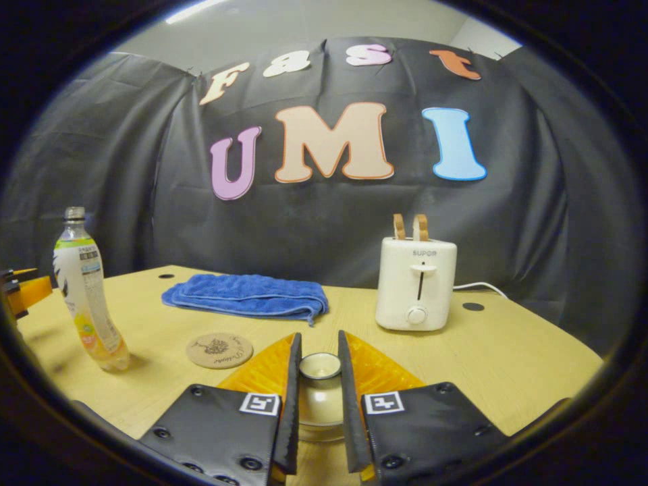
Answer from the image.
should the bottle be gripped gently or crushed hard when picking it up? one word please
gently
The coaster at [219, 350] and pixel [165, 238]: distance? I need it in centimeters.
88.0 cm
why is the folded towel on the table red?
the towel isn't red, it's blue.
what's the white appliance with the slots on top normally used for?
it's a toaster, so it's used for toasting bread.
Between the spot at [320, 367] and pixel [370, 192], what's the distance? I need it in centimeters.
62.7 cm
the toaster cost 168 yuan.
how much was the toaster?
it cost 168 yuan.
